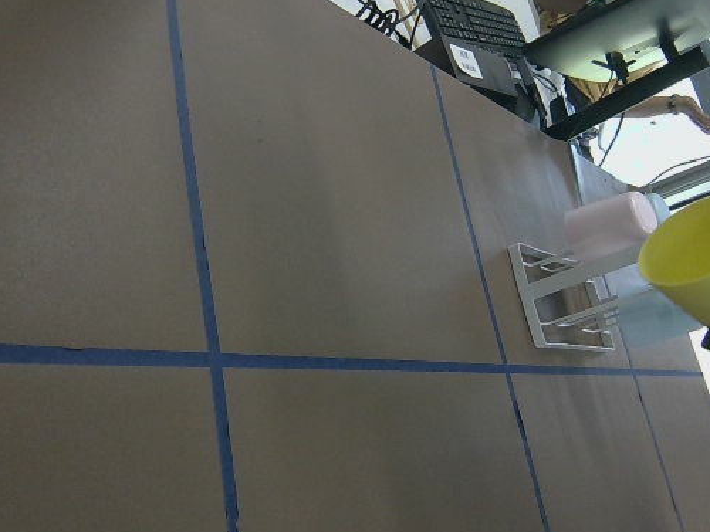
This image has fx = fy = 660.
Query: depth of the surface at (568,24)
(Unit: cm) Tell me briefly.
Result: Looking through the camera, the surface at (568,24) is about 101.2 cm away.
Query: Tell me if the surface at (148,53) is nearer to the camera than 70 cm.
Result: yes
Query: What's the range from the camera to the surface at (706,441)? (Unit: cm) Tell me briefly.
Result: From the lens, the surface at (706,441) is about 118.9 cm away.
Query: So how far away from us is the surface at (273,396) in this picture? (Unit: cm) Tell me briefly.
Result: The surface at (273,396) has a depth from the camera of 45.5 cm.
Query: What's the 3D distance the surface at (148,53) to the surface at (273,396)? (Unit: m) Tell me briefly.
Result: From the surface at (148,53) to the surface at (273,396) it is 0.264 m.
